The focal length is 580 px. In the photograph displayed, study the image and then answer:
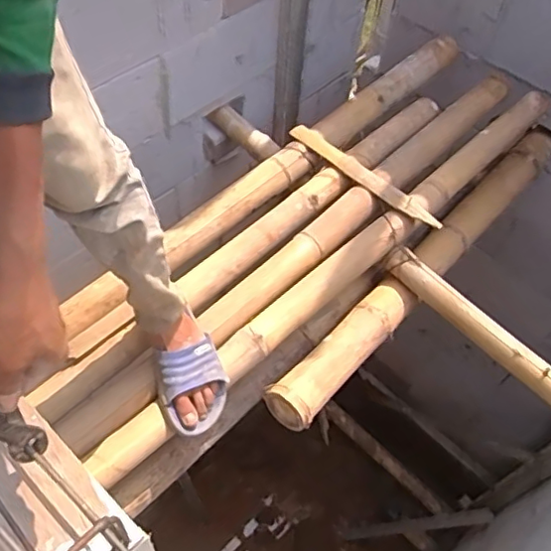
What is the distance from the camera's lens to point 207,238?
3.926ft

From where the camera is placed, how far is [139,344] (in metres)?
1.050

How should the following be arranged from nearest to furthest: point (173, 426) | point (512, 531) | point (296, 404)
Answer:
point (173, 426), point (296, 404), point (512, 531)

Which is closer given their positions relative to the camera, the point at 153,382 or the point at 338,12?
the point at 153,382

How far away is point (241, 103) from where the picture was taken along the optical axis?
1595 mm

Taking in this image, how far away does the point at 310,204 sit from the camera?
1274mm

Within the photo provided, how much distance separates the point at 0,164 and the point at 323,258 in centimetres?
85.8

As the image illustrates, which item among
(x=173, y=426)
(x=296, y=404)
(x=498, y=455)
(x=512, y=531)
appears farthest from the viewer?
(x=498, y=455)

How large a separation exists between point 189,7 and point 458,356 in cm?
170.1

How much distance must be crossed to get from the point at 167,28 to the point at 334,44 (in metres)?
0.702

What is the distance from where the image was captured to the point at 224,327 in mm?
1089

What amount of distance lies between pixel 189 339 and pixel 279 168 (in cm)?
49.8

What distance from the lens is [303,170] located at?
134.0 cm

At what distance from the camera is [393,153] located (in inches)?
55.31

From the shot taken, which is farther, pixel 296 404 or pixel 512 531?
pixel 512 531

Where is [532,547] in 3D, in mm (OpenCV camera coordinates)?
(737, 784, 1679)

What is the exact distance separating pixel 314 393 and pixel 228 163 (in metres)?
0.814

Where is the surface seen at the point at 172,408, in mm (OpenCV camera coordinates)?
(-177, 227, 963)

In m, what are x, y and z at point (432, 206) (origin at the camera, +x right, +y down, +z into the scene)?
(0.337, -0.147, 1.273)

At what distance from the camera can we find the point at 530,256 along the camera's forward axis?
1.870m

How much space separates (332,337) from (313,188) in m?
0.335

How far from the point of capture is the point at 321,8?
5.287ft

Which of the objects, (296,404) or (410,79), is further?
(410,79)
